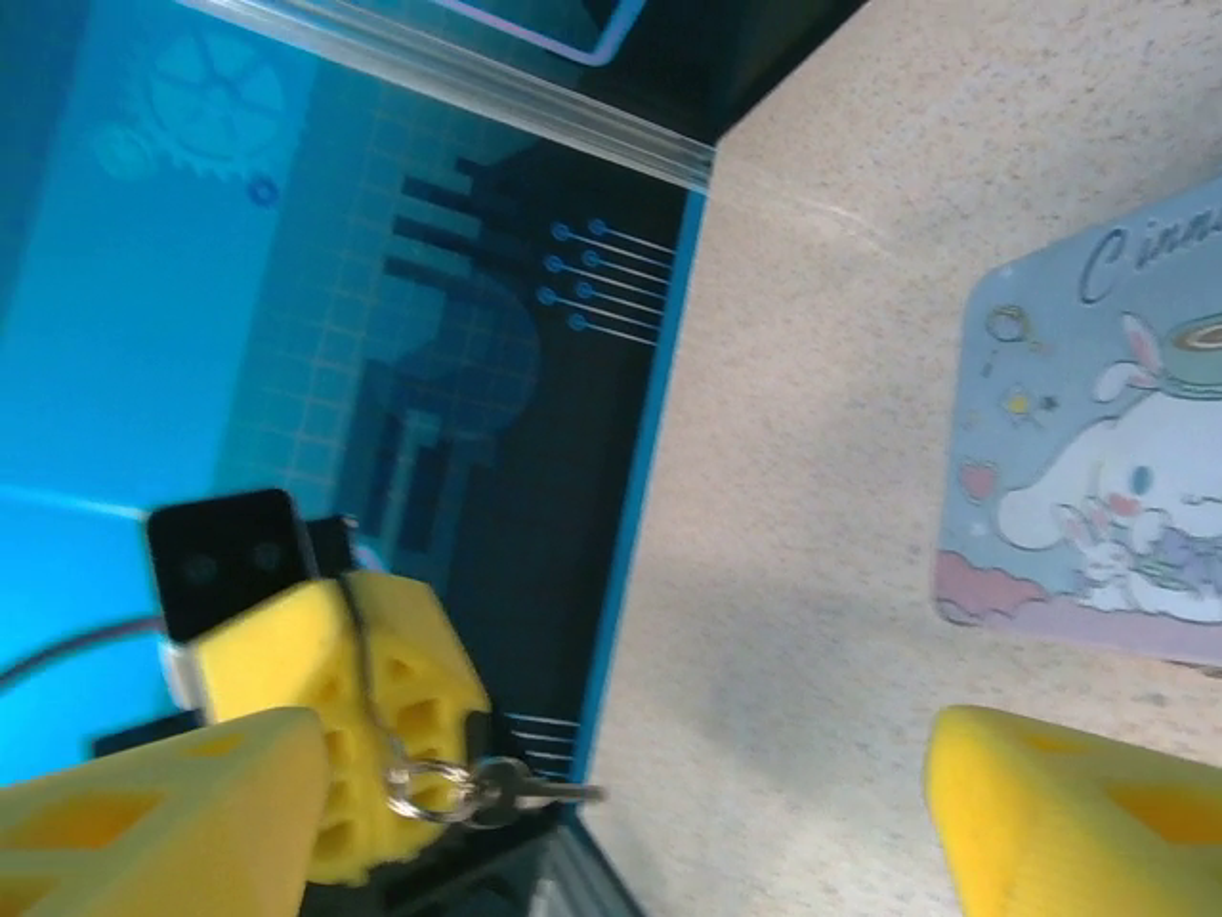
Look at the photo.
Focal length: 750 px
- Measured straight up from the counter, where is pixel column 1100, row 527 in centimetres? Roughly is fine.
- Approximately 7cm.
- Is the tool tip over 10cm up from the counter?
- Yes.
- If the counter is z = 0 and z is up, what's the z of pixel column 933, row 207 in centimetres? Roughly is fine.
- Approximately 0cm.
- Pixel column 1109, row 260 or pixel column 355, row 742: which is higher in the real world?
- Pixel column 355, row 742.
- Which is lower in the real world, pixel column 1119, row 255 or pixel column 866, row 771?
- Pixel column 866, row 771.
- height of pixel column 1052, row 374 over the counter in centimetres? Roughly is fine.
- Approximately 8cm.
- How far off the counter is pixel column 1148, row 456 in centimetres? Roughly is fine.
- Approximately 7cm.
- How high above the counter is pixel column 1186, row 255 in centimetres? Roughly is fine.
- Approximately 8cm.
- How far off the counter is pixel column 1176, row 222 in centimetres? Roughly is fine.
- Approximately 8cm.
